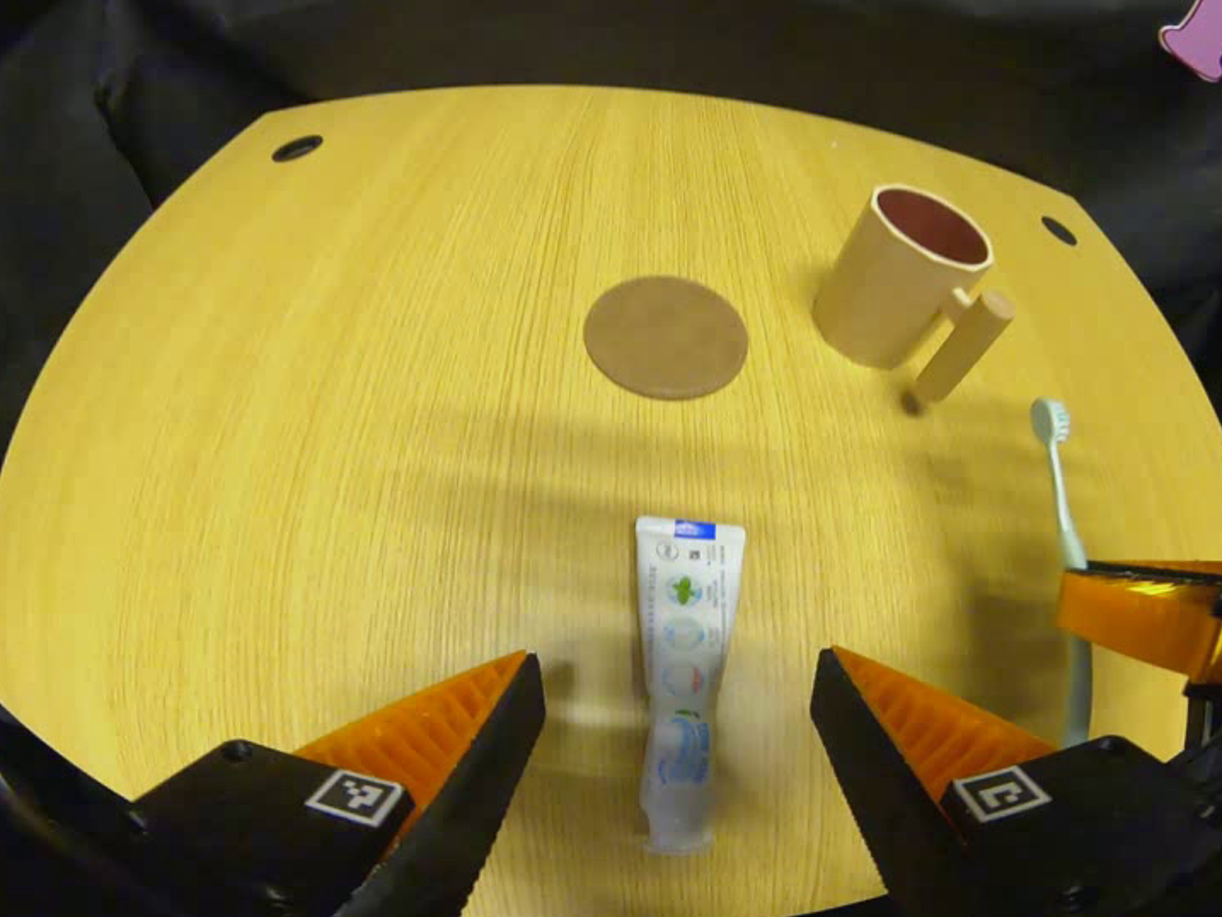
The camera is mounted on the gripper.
Prompt: Ranked by vertical place in the image, with rank 1 nearest the top edge, which of the tan cup or the toothpaste has the lower-numbered rank?
Response: the tan cup

Prompt: If you stood beside the camera facing the same way as the lens, which side is the tan cup on, right or left?
Response: right

Prompt: To find the tan cup in a copy of this photo flipped top-to-bottom, should you look on the right or left?
Response: right

